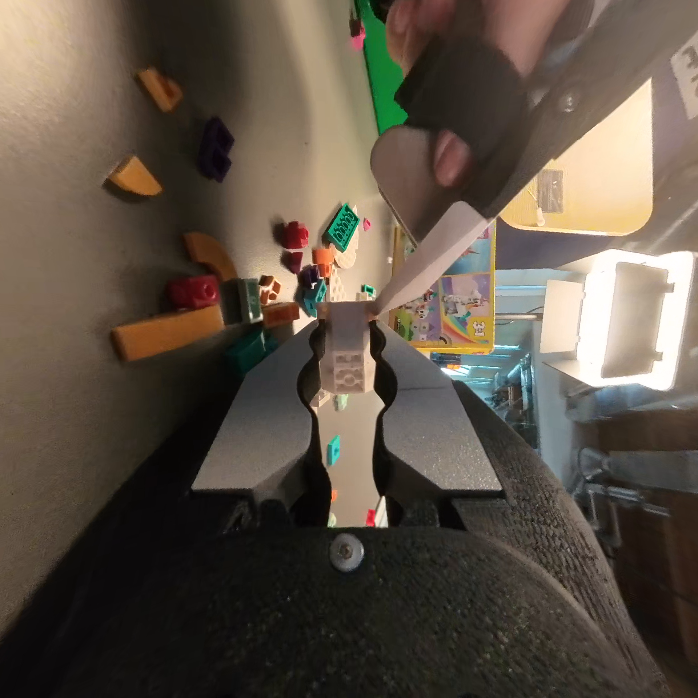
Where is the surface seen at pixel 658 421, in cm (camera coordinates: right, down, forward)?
(336.7, 78.6, 318.9)

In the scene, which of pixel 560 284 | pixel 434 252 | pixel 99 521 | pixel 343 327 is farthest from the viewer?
pixel 560 284

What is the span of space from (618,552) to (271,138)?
5.563 metres

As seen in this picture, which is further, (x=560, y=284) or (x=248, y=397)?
(x=560, y=284)

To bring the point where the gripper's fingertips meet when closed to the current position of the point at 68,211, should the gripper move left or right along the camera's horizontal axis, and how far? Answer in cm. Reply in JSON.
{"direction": "left", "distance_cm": 5.5}

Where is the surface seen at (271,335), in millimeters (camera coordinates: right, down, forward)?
(-34, -6, 127)

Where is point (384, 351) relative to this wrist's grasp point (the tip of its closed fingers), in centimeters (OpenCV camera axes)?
(1.4, 1.5, -4.5)

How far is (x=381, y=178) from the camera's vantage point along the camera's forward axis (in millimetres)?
127

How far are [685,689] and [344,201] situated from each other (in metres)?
4.822

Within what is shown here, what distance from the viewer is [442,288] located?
0.418 m

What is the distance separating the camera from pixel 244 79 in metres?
0.106

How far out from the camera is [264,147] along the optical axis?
0.390ft

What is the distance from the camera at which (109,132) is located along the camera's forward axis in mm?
64

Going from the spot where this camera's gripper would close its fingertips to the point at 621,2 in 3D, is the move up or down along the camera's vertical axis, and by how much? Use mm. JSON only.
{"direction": "up", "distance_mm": 79}

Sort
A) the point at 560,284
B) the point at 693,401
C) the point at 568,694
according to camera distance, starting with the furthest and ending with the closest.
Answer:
the point at 693,401
the point at 560,284
the point at 568,694

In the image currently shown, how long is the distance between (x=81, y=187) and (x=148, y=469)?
6.2 centimetres

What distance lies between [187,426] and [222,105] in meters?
0.102

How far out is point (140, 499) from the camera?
0.204 feet

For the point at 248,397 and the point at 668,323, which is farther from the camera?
the point at 668,323

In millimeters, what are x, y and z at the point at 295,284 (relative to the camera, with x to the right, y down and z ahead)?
(-27, -33, 149)

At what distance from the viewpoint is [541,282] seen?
4691 millimetres

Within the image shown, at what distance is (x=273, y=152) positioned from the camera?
12.5 cm

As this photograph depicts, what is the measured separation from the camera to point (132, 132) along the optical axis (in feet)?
0.225

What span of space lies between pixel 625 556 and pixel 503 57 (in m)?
5.436

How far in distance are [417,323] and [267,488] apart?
1.244 feet

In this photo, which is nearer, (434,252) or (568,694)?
(568,694)

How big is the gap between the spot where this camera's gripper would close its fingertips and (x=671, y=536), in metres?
4.600
